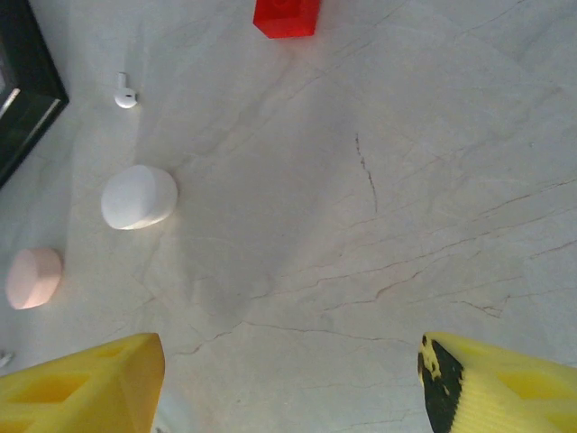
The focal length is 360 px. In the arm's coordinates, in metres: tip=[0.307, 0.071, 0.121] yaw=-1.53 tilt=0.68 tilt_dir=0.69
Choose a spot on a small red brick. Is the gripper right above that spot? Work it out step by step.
Small red brick: at (287, 16)
Going straight down, the gripper lands at: (380, 293)
Gap right in the image ≈ -0.040 m
Gap up in the image ≈ 0.153 m
Image right, in the arm's axes = (cos(yaw), sin(yaw)) = (cos(-1.53), sin(-1.53)) = (0.041, -0.999)
Image up, in the arm's axes = (-sin(yaw), cos(yaw)) = (0.999, 0.041)
Move = gap right × image right + gap up × image up = -0.040 × (0.041, -0.999) + 0.153 × (0.999, 0.041) = (0.151, 0.046) m
New position = tip + move = (0.307, 0.071) + (0.151, 0.046) = (0.458, 0.117) m
Length of the move = √(0.151² + 0.046²) = 0.158 m
Lined up (within 0.02 m)? 0.158 ≥ 0.02, so no
